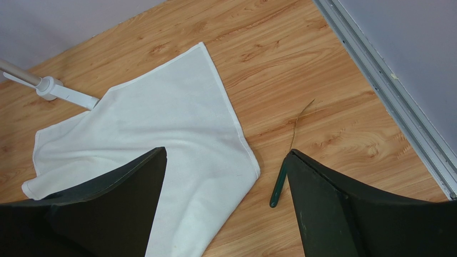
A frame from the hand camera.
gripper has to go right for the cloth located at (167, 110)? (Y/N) N.
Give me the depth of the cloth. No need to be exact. It's roughly 477mm from the lens.
